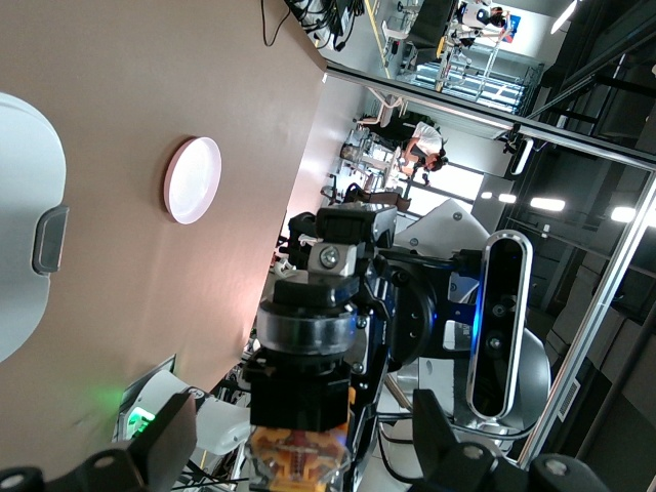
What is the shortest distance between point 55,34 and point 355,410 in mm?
547

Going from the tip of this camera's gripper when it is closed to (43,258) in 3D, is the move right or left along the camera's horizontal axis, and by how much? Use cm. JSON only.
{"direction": "left", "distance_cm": 25.3}

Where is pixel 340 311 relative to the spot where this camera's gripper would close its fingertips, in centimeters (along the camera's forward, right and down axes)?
(1.3, 1.5, -3.5)

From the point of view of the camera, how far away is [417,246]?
282mm

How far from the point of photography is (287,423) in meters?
0.171

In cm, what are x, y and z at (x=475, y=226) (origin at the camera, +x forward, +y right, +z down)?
(28.1, 10.2, -1.7)

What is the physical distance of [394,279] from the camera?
24.7 cm

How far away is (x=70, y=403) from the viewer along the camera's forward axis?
2.346 ft

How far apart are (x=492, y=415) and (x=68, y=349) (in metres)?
0.699

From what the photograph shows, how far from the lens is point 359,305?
0.691 feet

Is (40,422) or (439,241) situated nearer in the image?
(439,241)

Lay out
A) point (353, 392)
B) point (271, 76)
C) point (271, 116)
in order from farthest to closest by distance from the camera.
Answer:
point (271, 116), point (271, 76), point (353, 392)

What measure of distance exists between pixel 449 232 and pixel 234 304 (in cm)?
111.7

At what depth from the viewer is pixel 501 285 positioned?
22.7cm

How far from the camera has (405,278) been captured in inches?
9.78

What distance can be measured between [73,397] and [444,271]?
0.760 meters

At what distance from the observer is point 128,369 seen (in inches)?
33.50

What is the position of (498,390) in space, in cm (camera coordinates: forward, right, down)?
(22.7, 9.6, 8.0)

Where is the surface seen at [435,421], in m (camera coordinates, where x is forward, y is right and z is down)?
(0.125, 0.033, 0.054)

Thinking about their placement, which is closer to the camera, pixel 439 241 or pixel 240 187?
pixel 439 241

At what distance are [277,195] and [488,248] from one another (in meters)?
1.168

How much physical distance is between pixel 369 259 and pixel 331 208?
0.112ft

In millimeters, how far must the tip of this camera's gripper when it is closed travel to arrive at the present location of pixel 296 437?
22

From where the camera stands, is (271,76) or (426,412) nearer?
(426,412)

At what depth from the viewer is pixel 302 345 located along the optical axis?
0.168 meters

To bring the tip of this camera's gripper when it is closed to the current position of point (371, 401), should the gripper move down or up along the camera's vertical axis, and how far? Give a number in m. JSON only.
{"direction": "down", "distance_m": 0.020}

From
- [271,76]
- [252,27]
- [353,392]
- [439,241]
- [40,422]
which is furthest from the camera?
[271,76]
